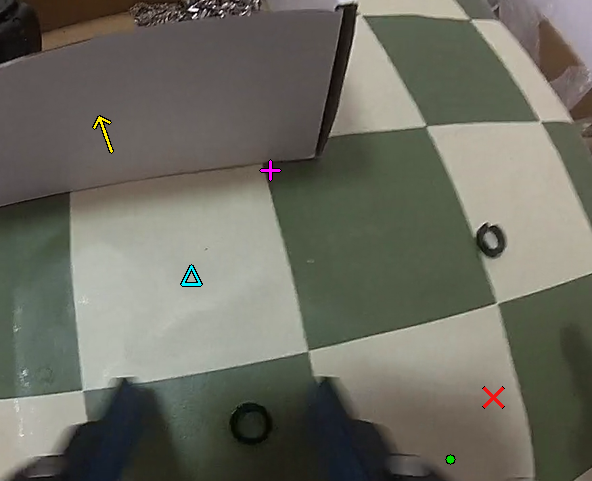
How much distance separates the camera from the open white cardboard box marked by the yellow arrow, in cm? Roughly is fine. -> ~11 cm
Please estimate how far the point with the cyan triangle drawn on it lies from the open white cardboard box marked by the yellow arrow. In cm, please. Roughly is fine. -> ~6 cm
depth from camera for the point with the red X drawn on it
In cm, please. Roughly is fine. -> ~13 cm
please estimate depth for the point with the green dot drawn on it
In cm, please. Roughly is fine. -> ~12 cm
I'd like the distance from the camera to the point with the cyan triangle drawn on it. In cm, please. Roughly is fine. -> ~14 cm
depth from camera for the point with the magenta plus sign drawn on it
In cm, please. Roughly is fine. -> ~16 cm
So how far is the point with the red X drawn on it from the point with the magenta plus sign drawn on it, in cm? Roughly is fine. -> ~12 cm
